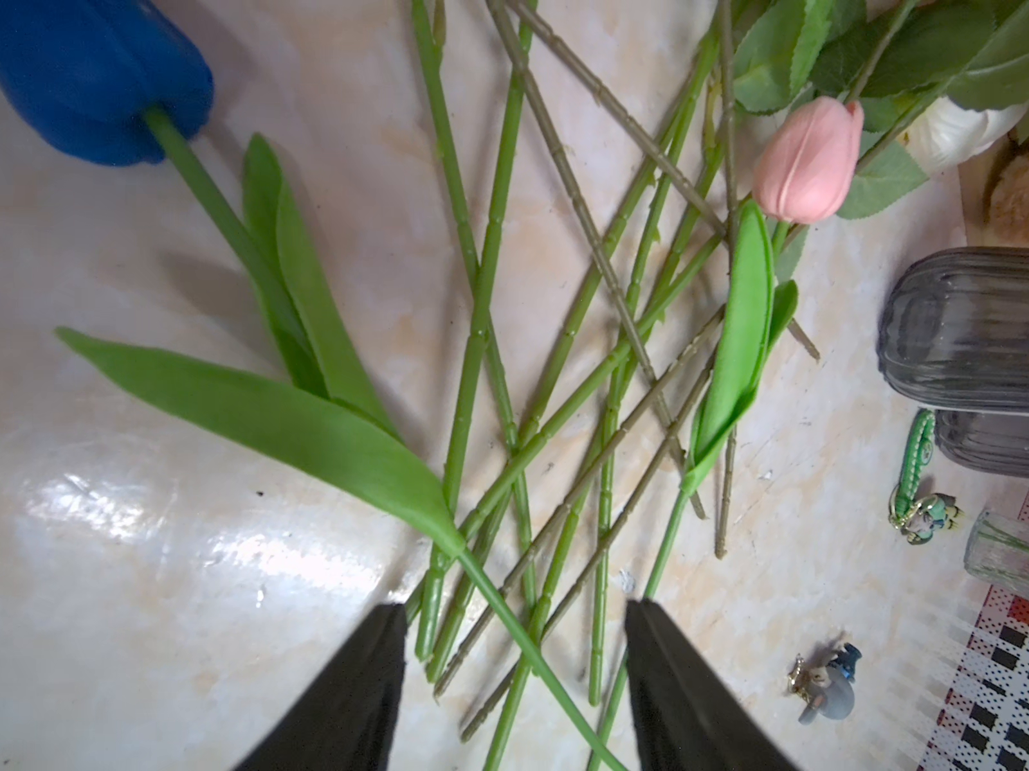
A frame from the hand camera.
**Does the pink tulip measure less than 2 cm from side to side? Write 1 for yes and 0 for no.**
0

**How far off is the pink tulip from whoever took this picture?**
16.1 cm

